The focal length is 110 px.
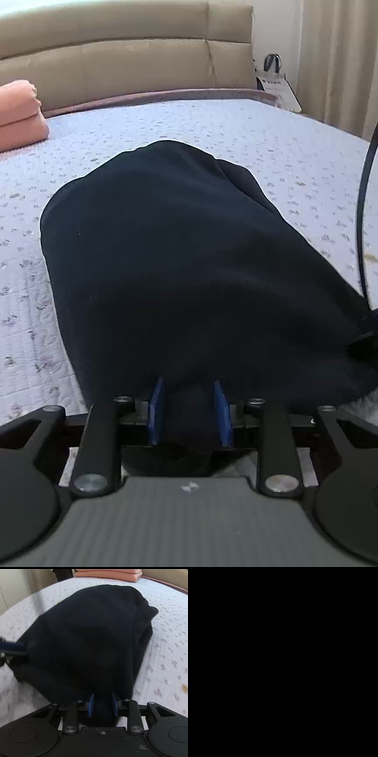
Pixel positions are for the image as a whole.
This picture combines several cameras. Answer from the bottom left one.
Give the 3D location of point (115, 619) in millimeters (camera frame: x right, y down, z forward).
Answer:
(42, -88, 211)

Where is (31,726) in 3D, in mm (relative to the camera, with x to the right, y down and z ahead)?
(-39, 37, 52)

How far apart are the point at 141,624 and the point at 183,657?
174mm

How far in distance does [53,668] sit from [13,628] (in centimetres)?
41.2

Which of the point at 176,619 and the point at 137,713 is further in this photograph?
the point at 176,619

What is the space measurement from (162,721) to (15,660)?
9.76 inches

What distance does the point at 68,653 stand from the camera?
0.563 ft

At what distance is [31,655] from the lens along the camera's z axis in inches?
7.64

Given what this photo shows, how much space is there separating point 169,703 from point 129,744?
209 mm

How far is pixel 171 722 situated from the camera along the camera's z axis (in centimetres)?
4.9

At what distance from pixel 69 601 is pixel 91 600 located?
0.051 metres

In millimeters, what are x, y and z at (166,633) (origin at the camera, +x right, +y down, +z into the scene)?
(247, -105, 322)

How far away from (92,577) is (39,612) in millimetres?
748

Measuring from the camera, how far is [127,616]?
0.729 ft

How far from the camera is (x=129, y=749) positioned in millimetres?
38

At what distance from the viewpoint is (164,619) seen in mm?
383

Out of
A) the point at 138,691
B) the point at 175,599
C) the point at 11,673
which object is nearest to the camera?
the point at 138,691

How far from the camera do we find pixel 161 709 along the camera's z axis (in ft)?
0.231

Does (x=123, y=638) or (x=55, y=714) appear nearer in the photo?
(x=55, y=714)

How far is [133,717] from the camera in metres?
0.063

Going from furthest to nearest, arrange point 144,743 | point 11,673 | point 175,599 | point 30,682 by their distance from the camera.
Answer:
point 175,599
point 11,673
point 30,682
point 144,743

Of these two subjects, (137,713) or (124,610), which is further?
(124,610)

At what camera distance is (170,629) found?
340 mm
